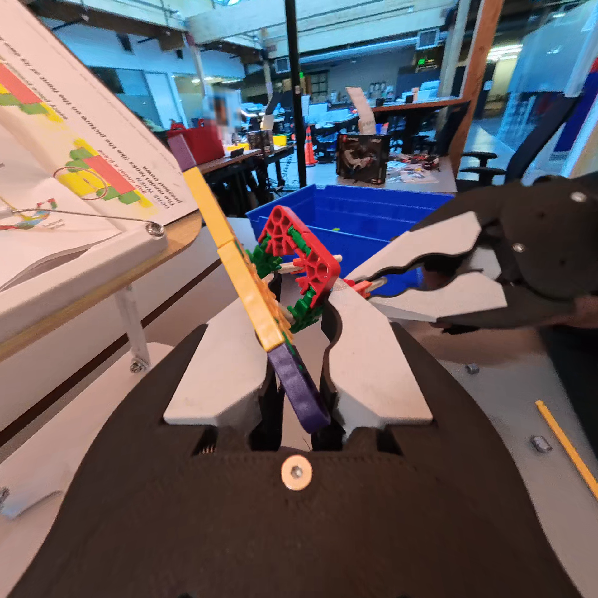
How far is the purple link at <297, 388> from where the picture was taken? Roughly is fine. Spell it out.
Three inches.
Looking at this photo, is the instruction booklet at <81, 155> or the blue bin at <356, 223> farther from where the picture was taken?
The blue bin.
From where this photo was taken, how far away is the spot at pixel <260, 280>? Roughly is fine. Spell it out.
Four inches.
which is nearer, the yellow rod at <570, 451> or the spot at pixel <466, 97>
The yellow rod at <570, 451>.
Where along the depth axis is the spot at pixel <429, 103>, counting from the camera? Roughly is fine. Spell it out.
Seventy-nine inches.
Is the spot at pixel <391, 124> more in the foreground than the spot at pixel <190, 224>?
No.
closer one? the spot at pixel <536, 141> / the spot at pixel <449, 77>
The spot at pixel <536, 141>.
